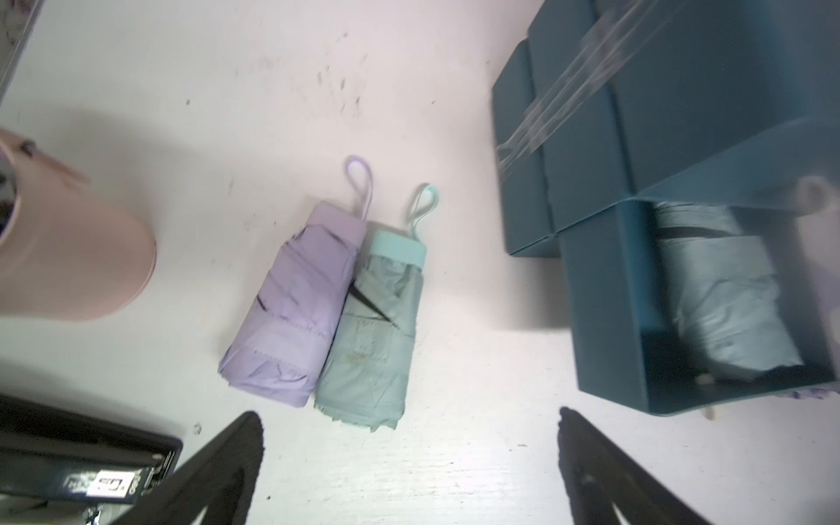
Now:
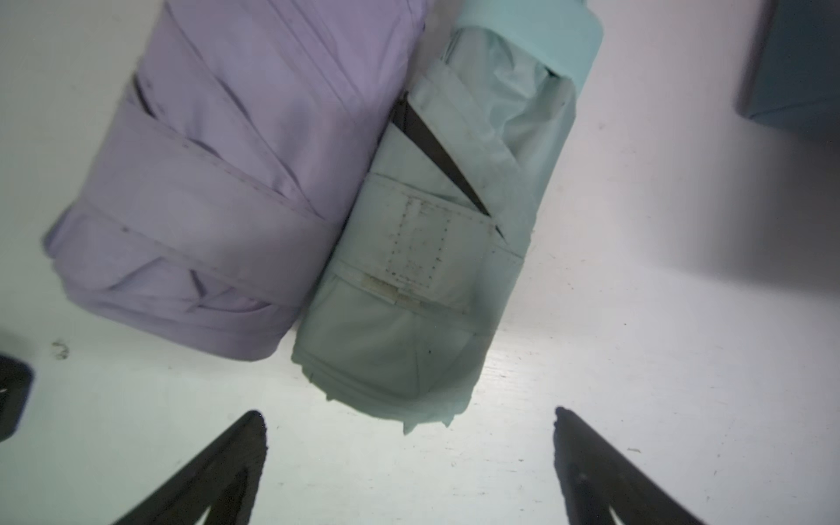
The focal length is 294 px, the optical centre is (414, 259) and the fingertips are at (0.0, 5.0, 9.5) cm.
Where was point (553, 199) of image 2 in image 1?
[431, 308]
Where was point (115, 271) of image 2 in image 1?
[252, 368]
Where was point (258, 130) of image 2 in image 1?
[301, 308]
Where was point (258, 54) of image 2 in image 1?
[301, 284]
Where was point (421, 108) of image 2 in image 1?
[359, 287]
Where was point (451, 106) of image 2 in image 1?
[370, 284]
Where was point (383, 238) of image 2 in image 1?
[350, 339]
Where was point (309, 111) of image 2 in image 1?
[318, 298]
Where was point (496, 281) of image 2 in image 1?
[400, 348]
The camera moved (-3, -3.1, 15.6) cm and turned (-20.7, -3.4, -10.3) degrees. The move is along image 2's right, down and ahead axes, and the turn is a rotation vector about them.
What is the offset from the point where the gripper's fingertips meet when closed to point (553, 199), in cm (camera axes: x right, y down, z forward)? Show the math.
Same point in image 1: (431, 308)
Lens distortion: small
Corrected for the turn = (431, 308) rotated by (20.7, 3.4, 10.3) degrees = (449, 205)
Shift in x = 449 − 553 = -104 px
Pixels from centre = 449 − 414 = 35 px
Depth = (focal length × move right − pixels from centre × move ahead) / shift = (294 × (-3) − 35 × 15.6) / (-104) = (-882 − 546) / (-104) = -1428 / (-104) = 13.7 cm
Right of the camera ≈ 6.5 cm
Down from the camera ≈ -2.6 cm
Offset = (right, down, depth) − fingertips = (6.5, -2.6, 13.7) − (0.0, 5.0, 9.5) = (6.5, -7.6, 4.2) cm
Between the fingers? no
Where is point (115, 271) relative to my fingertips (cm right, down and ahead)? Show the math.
Same point in image 1: (252, 368)
Lens distortion: small
Corrected for the turn = (252, 368) rotated by (20.7, 3.4, 10.3) degrees = (275, 230)
Shift in x = 275 − 115 = 160 px
Pixels from centre = 275 − 414 = -139 px
Depth = (focal length × move right − pixels from centre × move ahead) / shift = (294 × (-3) − (-139) × 15.6) / 160 = (-882 − (-2168.4)) / 160 = 1286.4 / 160 = 8.0 cm
Right of the camera = (x − centre x) × depth / focal length = (115 − 414) × 8.0 / 294 = -8.1 cm
Down from the camera = (y − centre y) × depth / focal length = (271 − 259) × 8.0 / 294 = 0.3 cm
Offset = (right, down, depth) − fingertips = (-8.1, 0.3, 8.0) − (0.0, 5.0, 9.5) = (-8.1, -4.7, -1.5) cm
Between the fingers? no
